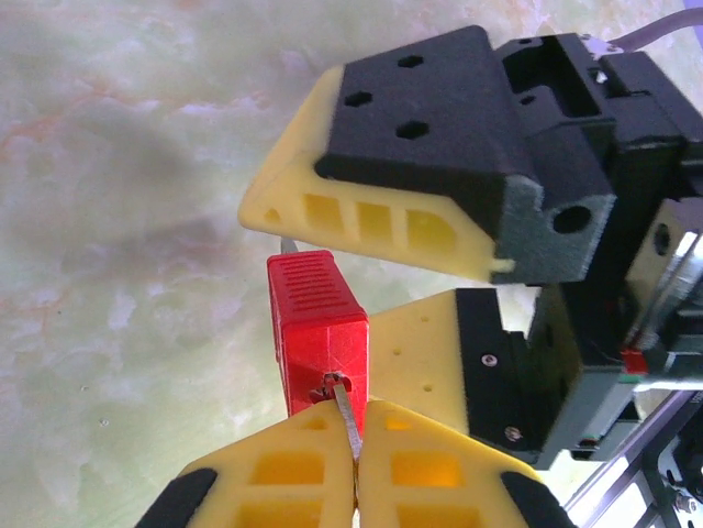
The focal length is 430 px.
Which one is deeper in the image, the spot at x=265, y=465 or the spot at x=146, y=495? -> spot at x=146, y=495
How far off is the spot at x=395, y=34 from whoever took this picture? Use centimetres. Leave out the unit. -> 25.8
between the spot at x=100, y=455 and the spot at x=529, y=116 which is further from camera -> spot at x=100, y=455
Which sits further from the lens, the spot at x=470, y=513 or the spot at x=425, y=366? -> spot at x=425, y=366
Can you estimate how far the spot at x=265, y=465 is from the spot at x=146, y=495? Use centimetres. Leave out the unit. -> 11.3
